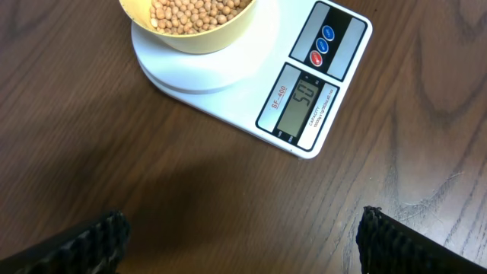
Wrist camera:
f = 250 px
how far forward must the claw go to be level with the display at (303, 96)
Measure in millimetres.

Approximately 147 millimetres.

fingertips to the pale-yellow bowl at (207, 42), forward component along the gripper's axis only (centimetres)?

Approximately 13.6 centimetres.

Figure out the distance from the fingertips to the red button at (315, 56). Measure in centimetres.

Approximately 18.6 centimetres.

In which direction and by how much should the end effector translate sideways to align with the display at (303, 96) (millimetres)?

Right 53 millimetres.

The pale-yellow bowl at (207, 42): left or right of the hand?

Left.

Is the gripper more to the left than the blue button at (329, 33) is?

Yes.

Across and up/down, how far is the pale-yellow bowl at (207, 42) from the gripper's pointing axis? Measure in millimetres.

Left 29 millimetres and up 54 millimetres.

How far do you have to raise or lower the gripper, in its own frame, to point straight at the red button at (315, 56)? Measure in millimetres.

Up 39 millimetres.

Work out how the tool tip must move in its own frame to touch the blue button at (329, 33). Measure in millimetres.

Right 80 millimetres, up 58 millimetres and forward 183 millimetres.

